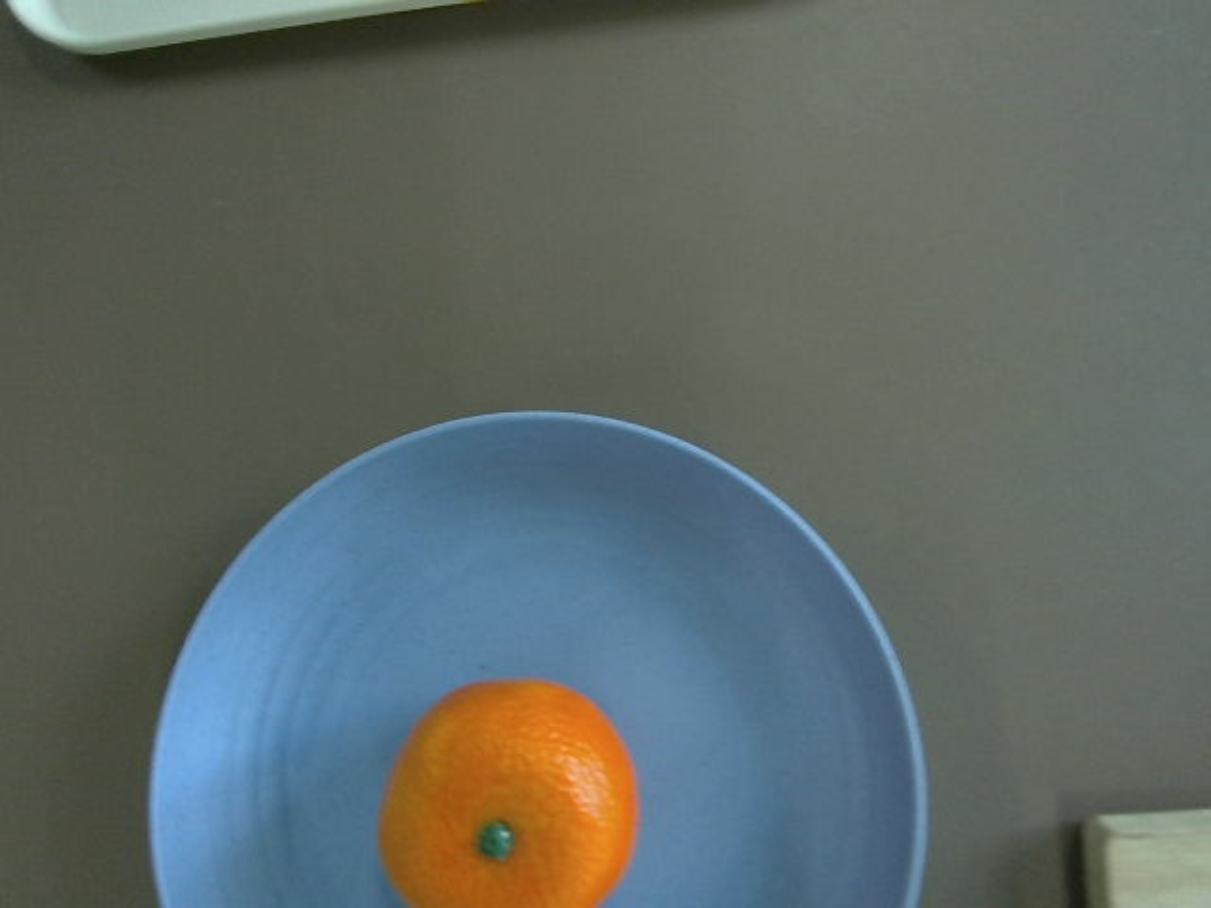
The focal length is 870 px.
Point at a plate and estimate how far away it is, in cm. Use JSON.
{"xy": [757, 627], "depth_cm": 26.9}
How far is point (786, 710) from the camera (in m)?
0.267
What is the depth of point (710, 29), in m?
0.299
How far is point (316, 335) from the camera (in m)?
0.298
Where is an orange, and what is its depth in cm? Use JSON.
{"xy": [508, 791], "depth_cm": 22.9}
